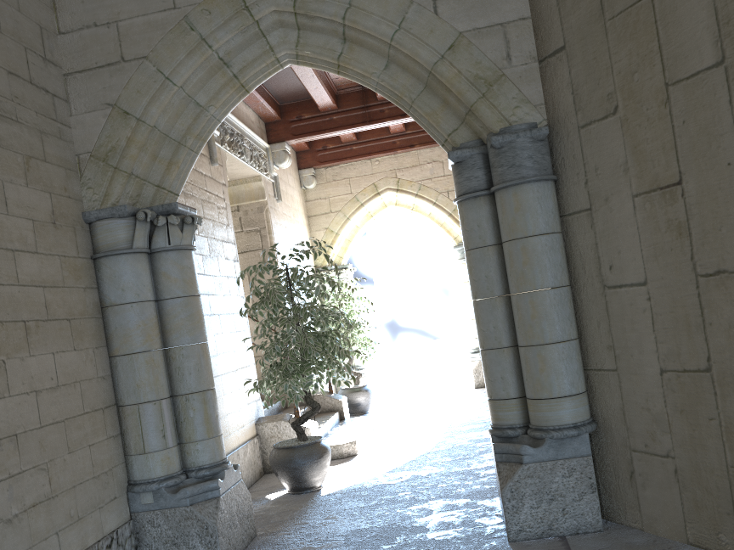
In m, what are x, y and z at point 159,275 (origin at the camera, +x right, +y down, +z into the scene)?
(-0.99, 0.00, 3.58)

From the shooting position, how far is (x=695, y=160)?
2640 millimetres

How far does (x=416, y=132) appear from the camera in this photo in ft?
29.7

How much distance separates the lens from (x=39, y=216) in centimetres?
310

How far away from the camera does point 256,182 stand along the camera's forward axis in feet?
23.6

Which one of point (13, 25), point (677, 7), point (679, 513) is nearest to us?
point (677, 7)

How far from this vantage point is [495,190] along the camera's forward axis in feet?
11.0

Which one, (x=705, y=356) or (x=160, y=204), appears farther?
(x=160, y=204)

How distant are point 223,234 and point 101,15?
2287 mm

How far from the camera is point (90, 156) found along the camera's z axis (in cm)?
350

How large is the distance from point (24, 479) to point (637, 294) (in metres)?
2.41

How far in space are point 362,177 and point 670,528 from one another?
6.78 meters

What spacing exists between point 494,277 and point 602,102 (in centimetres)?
86

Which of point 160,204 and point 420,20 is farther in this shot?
point 160,204

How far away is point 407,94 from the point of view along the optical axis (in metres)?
3.49

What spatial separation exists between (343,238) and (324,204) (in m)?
0.48

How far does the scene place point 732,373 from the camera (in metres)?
2.58

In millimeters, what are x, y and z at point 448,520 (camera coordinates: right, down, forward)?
(400, 1211, 3650)

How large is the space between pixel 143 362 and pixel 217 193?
2446mm

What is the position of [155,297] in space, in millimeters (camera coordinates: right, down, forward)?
(-1012, 108, 3590)

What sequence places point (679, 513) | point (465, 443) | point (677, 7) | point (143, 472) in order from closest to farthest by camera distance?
point (677, 7), point (679, 513), point (143, 472), point (465, 443)

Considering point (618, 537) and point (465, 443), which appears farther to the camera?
point (465, 443)

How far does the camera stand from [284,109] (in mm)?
7708
